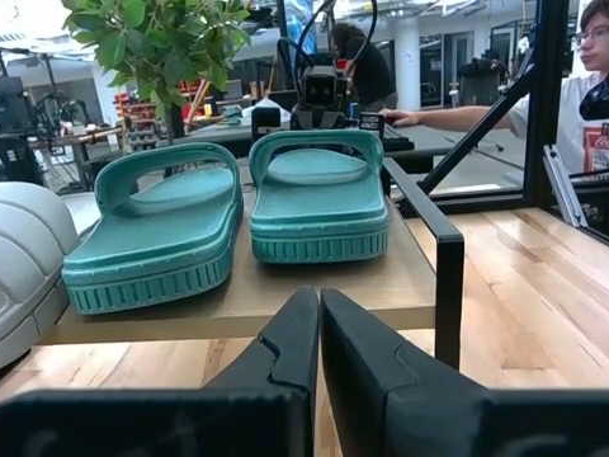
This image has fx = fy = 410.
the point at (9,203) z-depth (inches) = 8
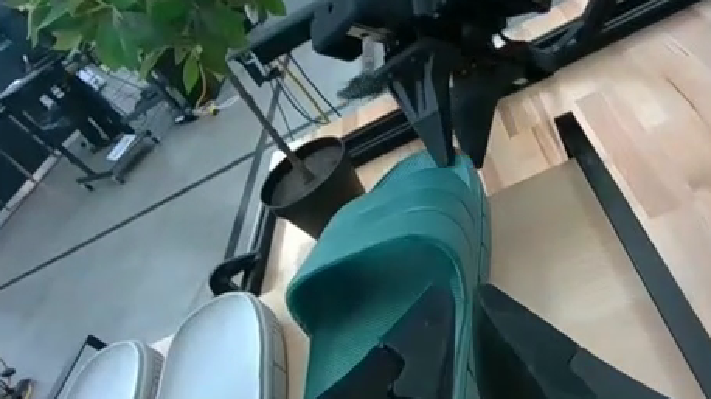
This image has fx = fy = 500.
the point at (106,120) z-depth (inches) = 173
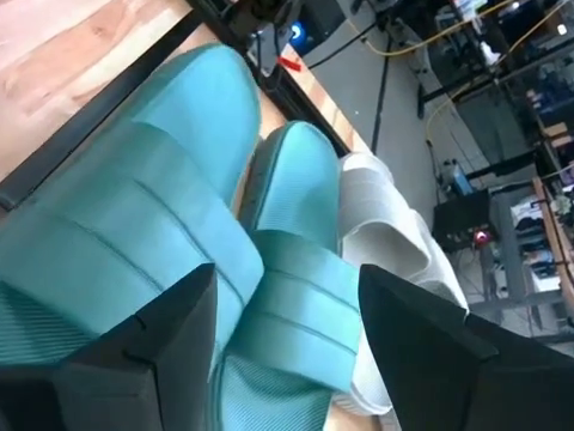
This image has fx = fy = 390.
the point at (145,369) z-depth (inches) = 2
